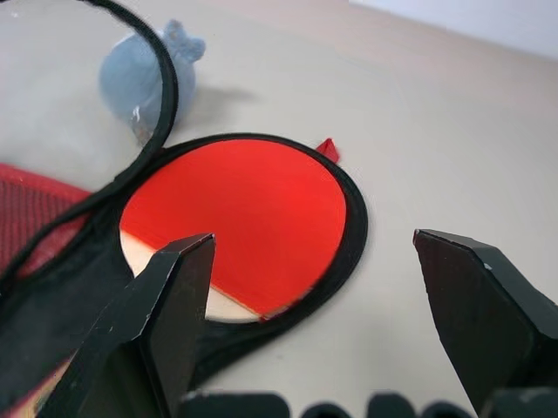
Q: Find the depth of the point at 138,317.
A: About 6.1 centimetres.
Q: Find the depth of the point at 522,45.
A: About 50.4 centimetres.
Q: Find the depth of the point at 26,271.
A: About 20.1 centimetres.
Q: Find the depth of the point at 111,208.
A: About 23.0 centimetres.
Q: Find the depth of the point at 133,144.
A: About 28.9 centimetres.
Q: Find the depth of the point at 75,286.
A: About 19.6 centimetres.
